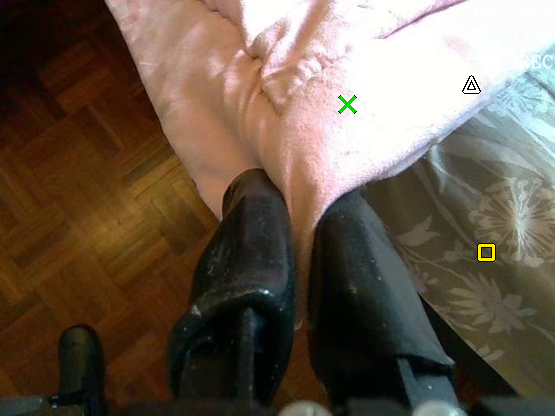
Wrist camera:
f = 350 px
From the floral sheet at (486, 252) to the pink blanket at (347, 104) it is 0.236 meters.
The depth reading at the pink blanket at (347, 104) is 0.074 meters.
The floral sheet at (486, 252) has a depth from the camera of 0.256 meters.
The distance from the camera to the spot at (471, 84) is 0.088 meters.
